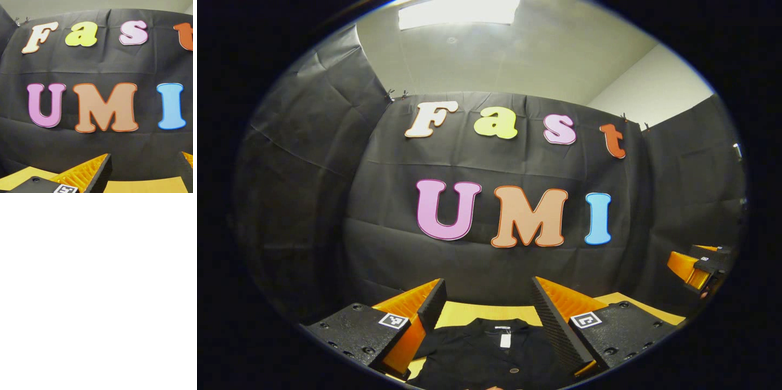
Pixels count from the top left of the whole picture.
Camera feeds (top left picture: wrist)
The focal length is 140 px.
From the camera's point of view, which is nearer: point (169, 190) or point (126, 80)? point (169, 190)
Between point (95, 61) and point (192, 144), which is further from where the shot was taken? point (95, 61)
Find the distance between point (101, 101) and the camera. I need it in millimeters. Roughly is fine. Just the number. 786
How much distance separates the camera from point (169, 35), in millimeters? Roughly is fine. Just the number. 818
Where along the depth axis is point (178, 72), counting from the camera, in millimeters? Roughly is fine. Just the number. 750
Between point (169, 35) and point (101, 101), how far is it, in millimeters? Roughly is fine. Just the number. 690
